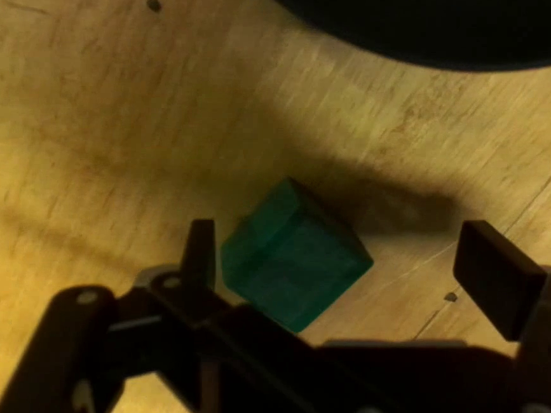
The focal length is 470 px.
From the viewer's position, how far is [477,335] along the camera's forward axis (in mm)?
202

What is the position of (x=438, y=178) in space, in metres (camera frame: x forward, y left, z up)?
(0.175, -0.060, 0.010)

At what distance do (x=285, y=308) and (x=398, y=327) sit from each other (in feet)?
0.229

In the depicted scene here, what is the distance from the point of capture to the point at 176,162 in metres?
0.164

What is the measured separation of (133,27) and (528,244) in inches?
6.52

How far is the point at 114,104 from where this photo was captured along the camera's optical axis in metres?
0.154

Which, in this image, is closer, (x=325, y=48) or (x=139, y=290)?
(x=139, y=290)

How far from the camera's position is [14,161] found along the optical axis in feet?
0.516

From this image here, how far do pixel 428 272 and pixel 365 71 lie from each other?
84 millimetres

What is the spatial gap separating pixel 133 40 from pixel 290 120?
5.8 cm

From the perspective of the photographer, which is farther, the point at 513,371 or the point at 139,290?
the point at 139,290

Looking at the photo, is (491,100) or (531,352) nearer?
(531,352)

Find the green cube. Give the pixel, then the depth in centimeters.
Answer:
[297,265], 14.7 centimeters

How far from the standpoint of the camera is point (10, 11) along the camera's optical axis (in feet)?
0.461

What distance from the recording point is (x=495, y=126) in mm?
169

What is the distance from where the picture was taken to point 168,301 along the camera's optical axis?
106 mm

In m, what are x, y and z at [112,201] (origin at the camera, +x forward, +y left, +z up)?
(0.167, 0.059, 0.002)

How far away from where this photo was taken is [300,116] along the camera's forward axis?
0.163 m
